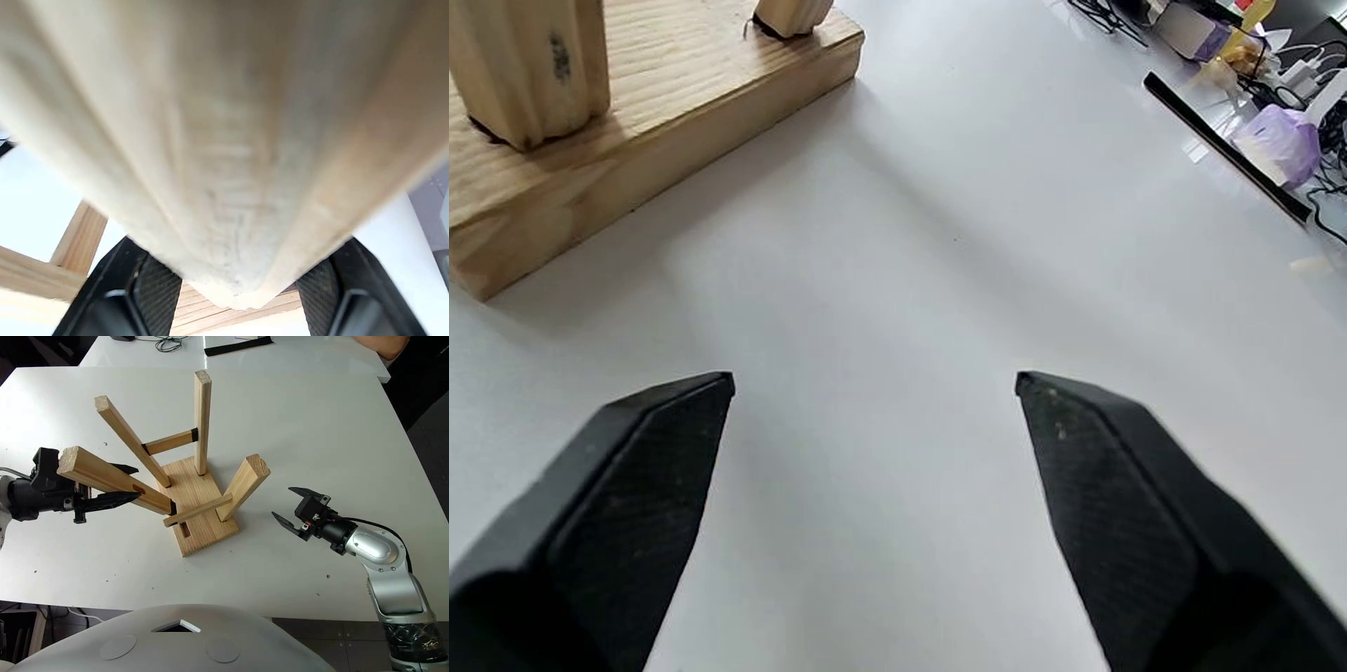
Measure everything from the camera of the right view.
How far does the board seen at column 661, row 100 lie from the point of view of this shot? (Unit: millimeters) 145 millimeters.
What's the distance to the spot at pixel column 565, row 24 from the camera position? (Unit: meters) 0.103 meters.
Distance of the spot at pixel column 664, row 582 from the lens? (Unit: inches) 2.8 inches.
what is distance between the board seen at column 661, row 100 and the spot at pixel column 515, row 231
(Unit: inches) 2.6 inches.
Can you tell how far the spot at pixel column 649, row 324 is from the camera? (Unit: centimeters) 13.6 centimeters.
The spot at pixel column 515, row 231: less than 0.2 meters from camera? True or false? True.
